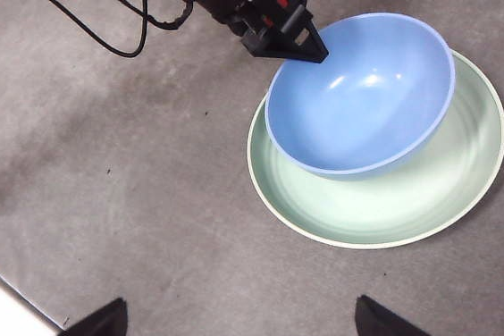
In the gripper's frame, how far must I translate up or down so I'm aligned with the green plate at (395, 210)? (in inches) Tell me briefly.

Go 1.7 inches down.

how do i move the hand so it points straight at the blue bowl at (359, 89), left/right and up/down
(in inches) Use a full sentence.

The horizontal and vertical correction to target the blue bowl at (359, 89) is 4.1 inches right and 1.8 inches up.

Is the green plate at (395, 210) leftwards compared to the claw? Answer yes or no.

no

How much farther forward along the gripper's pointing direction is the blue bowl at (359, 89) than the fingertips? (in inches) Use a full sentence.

Measured along the approach axis, the fingertips are short of the blue bowl at (359, 89) by 10.5 inches.

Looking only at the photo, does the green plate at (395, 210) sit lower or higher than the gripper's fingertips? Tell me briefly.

The green plate at (395, 210) is higher in the photo.

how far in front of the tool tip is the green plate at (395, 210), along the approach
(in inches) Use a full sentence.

The axial distance from the jaws to the green plate at (395, 210) is 7.7 inches.

